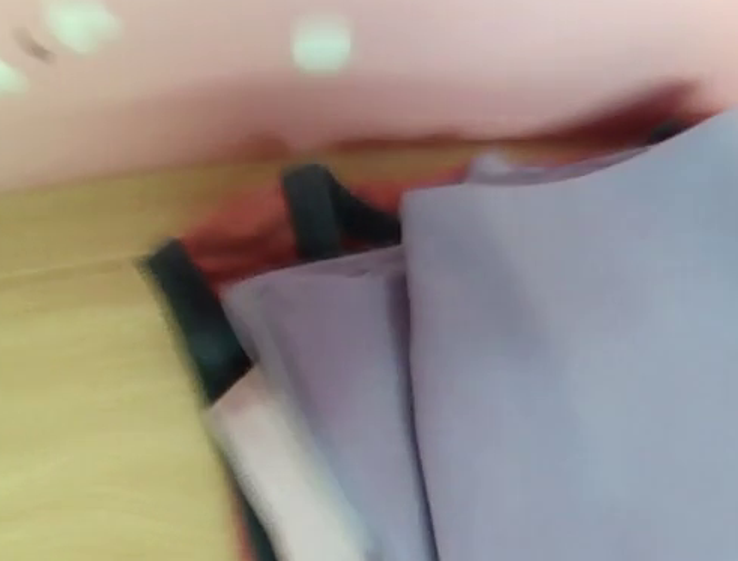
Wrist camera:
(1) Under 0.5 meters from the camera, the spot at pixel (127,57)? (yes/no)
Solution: yes
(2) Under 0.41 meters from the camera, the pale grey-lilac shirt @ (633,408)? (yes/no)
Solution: yes
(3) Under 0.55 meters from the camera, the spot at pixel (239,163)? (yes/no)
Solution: yes
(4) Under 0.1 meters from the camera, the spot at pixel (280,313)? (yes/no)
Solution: no
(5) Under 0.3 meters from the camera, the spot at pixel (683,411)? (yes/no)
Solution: yes
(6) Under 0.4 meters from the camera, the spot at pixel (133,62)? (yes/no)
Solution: yes
